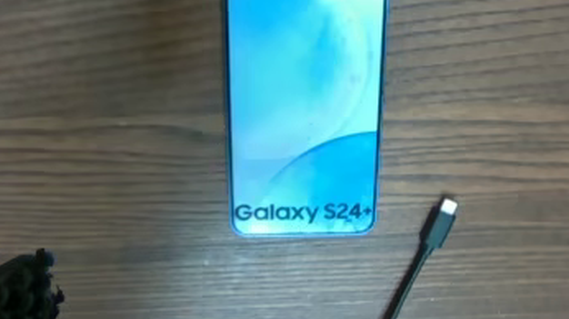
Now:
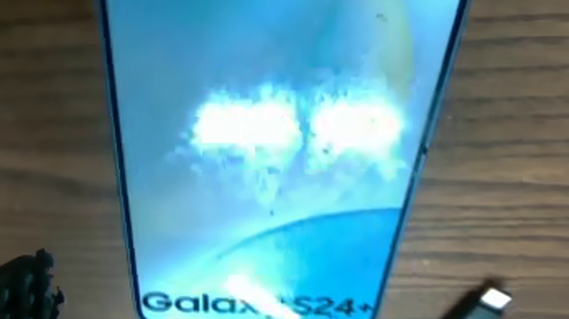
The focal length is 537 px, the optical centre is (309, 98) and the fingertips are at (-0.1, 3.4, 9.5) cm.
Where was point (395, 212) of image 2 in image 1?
[374, 134]
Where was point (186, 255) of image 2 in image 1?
[261, 174]
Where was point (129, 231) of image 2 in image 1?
[230, 156]
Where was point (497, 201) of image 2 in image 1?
[433, 134]
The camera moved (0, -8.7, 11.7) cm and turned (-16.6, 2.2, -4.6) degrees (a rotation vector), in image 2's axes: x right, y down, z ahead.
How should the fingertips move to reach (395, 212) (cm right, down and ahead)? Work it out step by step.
Match in image 1: (374, 134)
Lens distortion: small
Without the rotation = (374, 134) rotated by (16.6, -2.2, 4.6) degrees = (357, -19)
Parallax in y = -19 − 212 = -231 px
Pixels from centre = -19 − 98 = -117 px
Depth = (focal length × move down − pixels from centre × move ahead) / parallax = (537 × (-8.7) − (-117) × 11.7) / (-231) = (-4671.9 − (-1368.9)) / (-231) = -3303 / (-231) = 14.3 cm
Right of the camera = (x − centre x) × depth / focal length = (395 − 309) × 14.3 / 537 = 2.3 cm
Down from the camera = (y − centre y) × depth / focal length = (212 − 98) × 14.3 / 537 = 3.0 cm
From the fingertips = (right, down, depth) − fingertips = (2.3, 3.0, 14.3) − (-0.1, 3.4, 9.5) = (2.4, -0.4, 4.8) cm
Between the fingers? no
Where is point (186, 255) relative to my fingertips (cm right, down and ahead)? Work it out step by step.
Match in image 1: (261, 174)
Lens distortion: small
Without the rotation = (261, 174) rotated by (16.6, -2.2, 4.6) degrees = (240, 12)
Parallax in y = 12 − 255 = -243 px
Pixels from centre = 12 − 98 = -86 px
Depth = (focal length × move down − pixels from centre × move ahead) / parallax = (537 × (-8.7) − (-86) × 11.7) / (-243) = (-4671.9 − (-1006.2)) / (-243) = -3665.7 / (-243) = 15.1 cm
Right of the camera = (x − centre x) × depth / focal length = (186 − 309) × 15.1 / 537 = -3.5 cm
Down from the camera = (y − centre y) × depth / focal length = (255 − 98) × 15.1 / 537 = 4.4 cm
From the fingertips = (right, down, depth) − fingertips = (-3.5, 4.4, 15.1) − (-0.1, 3.4, 9.5) = (-3.4, 1.0, 5.6) cm
Between the fingers? no
